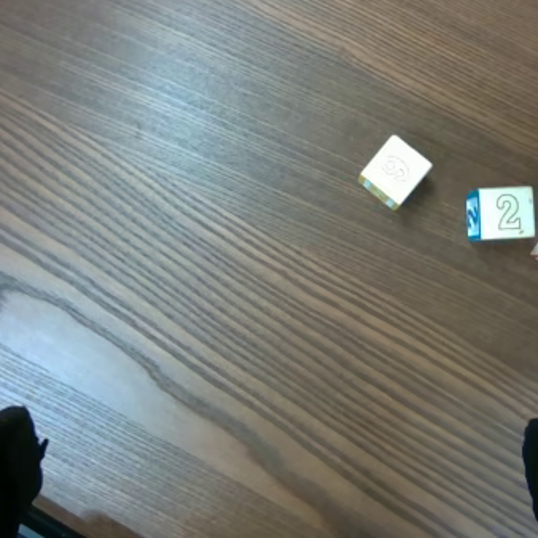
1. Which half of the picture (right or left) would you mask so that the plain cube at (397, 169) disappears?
right
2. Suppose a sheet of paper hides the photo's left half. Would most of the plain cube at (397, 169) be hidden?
no
